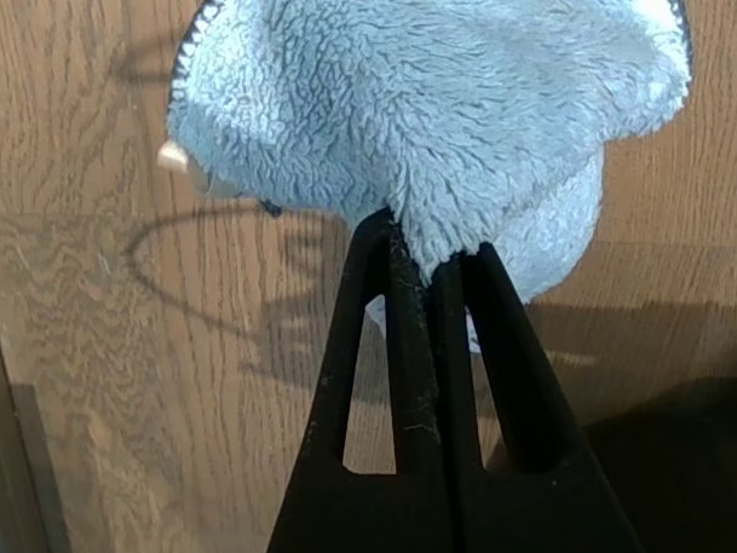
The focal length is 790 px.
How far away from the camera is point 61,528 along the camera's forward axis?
0.67m

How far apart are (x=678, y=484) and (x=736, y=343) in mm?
137

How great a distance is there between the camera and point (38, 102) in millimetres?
467

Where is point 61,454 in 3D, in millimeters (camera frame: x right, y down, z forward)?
(-247, 143, 623)

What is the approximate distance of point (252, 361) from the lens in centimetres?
57.3

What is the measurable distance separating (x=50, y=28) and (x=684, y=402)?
504 mm

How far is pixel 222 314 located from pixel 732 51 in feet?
1.19

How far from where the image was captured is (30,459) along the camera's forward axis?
2.056 ft

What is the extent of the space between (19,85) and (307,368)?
0.27m

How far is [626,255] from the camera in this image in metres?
0.53

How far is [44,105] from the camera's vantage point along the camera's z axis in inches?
18.43

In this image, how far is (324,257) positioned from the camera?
525 mm

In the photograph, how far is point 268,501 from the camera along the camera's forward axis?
0.65 m

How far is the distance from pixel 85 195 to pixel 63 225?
0.095ft

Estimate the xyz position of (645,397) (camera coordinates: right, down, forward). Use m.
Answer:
(0.206, 0.091, 0.592)

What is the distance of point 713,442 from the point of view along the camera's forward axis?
51.4 centimetres

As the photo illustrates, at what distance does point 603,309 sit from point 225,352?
0.882 feet

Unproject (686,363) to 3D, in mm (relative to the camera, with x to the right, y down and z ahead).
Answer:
(230, 63, 574)

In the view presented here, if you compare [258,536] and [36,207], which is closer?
[36,207]
